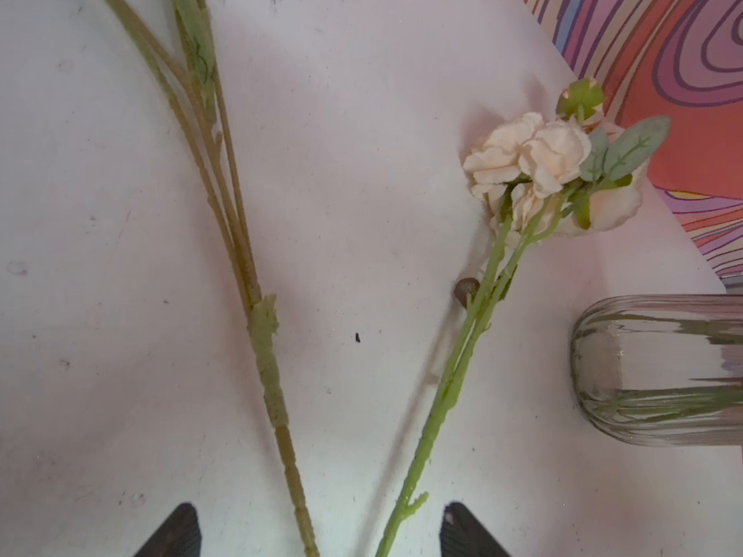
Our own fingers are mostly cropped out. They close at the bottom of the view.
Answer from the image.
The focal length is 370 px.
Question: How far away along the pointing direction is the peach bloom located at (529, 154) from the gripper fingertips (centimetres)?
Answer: 16.0 centimetres

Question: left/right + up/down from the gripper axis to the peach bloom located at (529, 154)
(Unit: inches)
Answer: Right by 4.7 inches; up by 2.7 inches

